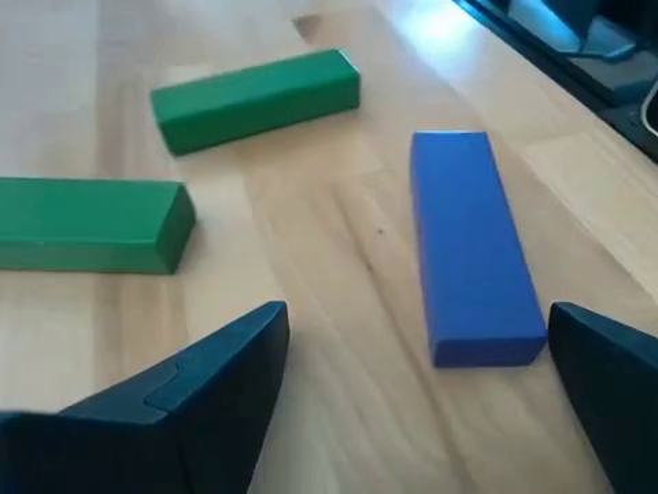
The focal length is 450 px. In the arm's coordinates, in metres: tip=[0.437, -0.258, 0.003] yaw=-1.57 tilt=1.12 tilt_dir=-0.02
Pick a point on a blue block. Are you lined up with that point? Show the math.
Blue block: pixel (473, 247)
Where the gripper would land if lowered vertically: (417, 329)
Gap right in the image ≈ 0.015 m
Gap up in the image ≈ 0.018 m
Image right, in the arm's axes = (cos(yaw), sin(yaw)) = (cos(-1.57), sin(-1.57)) = (0.001, -1.000)
Image up, in the arm's axes = (-sin(yaw), cos(yaw)) = (1.000, 0.001)
Move = gap right × image right + gap up × image up = 0.015 × (0.001, -1.000) + 0.018 × (1.000, 0.001) = (0.018, -0.015) m
Target = tip + move = (0.437, -0.258) + (0.018, -0.015) = (0.455, -0.273) m
Length of the move = √(0.018² + (-0.015)²) = 0.023 m
Lined up (within 0.02 m)? 0.023 ≥ 0.02, so no
